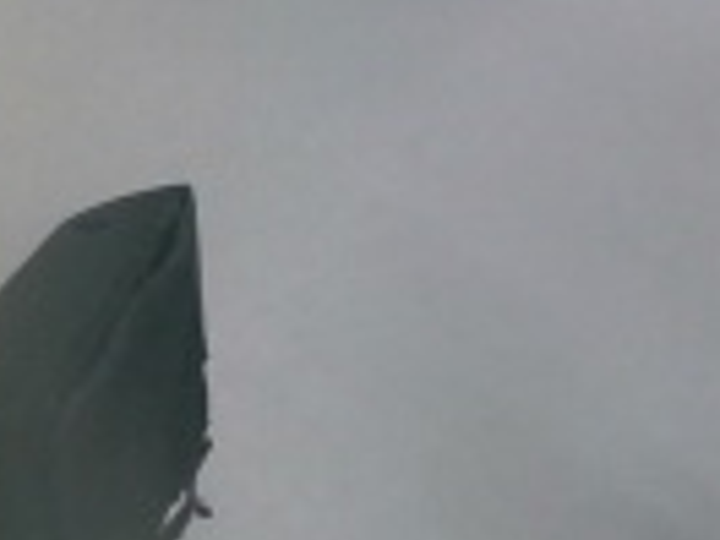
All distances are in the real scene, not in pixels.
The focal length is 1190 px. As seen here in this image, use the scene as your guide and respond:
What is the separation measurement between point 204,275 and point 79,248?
0.082 meters

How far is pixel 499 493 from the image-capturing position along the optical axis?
0.143 m

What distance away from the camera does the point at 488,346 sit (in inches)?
6.13

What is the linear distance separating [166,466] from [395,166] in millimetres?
97

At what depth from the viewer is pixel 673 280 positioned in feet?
0.512

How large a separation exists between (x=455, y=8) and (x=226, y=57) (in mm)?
39

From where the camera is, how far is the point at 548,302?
6.21 inches

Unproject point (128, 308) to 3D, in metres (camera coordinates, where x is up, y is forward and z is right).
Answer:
(-0.002, 0.082, -0.015)

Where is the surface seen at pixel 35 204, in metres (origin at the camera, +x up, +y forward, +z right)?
(0.010, 0.185, -0.049)

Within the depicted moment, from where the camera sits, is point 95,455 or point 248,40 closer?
point 95,455

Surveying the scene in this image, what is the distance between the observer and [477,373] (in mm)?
154

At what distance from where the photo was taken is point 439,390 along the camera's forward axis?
0.153m

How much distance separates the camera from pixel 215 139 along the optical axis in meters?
0.187

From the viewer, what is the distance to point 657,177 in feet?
0.547

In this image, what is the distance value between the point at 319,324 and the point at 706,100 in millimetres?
67

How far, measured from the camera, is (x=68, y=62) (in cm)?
20.3

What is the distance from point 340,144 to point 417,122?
0.040 feet

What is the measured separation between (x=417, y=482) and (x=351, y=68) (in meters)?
0.074

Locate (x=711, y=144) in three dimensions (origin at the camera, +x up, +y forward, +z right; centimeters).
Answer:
(1.8, 16.8, 5.1)
